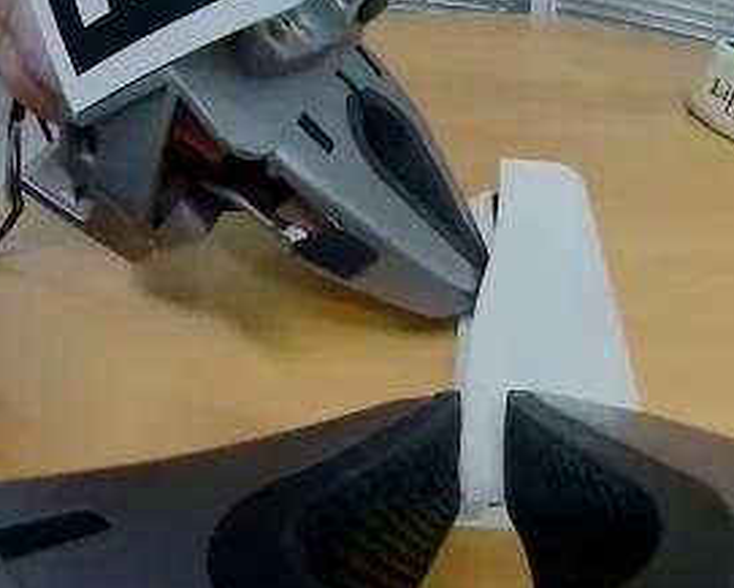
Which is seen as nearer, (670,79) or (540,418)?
(540,418)

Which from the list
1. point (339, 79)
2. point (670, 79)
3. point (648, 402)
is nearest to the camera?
point (339, 79)

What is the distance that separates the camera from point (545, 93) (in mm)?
348

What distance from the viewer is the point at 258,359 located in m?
0.20

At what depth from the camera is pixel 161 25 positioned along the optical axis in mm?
69

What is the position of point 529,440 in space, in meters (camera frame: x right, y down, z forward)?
(0.037, 0.036, 0.093)

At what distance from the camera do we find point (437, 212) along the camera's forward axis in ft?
0.51

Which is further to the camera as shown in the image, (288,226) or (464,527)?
(464,527)

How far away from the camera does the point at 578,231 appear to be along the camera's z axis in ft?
0.54

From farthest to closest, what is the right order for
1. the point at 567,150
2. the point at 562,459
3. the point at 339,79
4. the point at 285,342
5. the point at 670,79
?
the point at 670,79
the point at 567,150
the point at 285,342
the point at 339,79
the point at 562,459

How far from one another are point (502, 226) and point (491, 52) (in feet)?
1.29

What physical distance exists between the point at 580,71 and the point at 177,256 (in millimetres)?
449

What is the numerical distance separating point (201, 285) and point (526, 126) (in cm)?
27.3

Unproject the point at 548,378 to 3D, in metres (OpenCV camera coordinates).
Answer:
(0.060, 0.031, 0.133)

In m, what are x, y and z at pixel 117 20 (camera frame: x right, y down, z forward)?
(-0.054, -0.051, 0.069)

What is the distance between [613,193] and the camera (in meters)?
0.24

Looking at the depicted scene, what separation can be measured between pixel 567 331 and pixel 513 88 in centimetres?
32.4

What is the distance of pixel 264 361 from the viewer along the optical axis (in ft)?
0.63

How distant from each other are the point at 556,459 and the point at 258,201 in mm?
106

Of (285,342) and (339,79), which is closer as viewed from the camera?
(339,79)

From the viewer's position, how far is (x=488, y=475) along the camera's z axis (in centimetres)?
12.4

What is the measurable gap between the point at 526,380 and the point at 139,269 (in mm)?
220

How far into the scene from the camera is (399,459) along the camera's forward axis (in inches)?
3.38
